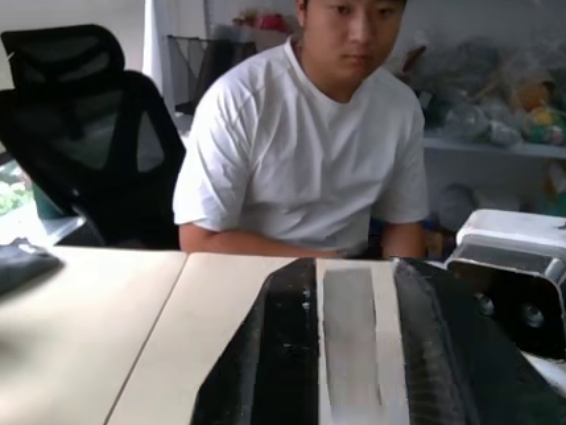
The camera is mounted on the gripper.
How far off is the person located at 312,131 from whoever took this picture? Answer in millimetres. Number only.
962
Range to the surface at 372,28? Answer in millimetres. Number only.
891
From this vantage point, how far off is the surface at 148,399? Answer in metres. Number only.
0.449
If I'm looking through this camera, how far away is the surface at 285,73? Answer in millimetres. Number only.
953
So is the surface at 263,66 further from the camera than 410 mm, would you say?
Yes.
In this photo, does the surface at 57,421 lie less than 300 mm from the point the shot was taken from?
No.
